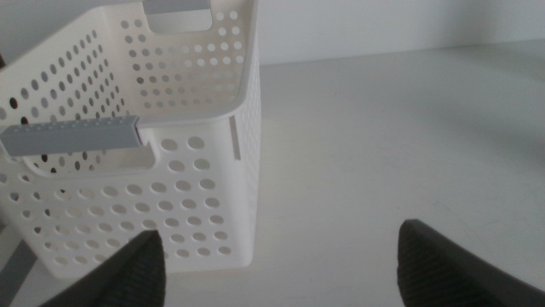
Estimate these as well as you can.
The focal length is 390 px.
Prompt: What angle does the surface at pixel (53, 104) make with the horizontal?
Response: 85 degrees

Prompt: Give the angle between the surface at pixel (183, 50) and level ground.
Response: 84 degrees

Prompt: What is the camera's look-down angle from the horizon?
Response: 35 degrees

